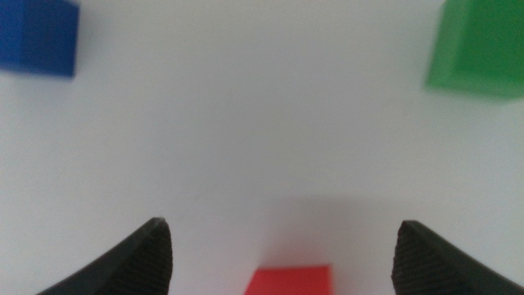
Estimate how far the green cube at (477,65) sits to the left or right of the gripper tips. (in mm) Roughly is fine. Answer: right: 102 mm
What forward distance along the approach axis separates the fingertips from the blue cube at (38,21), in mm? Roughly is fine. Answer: approximately 126 mm
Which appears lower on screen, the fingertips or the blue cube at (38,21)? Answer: the fingertips
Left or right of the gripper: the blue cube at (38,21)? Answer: left
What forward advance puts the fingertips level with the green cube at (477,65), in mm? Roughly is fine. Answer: approximately 91 mm
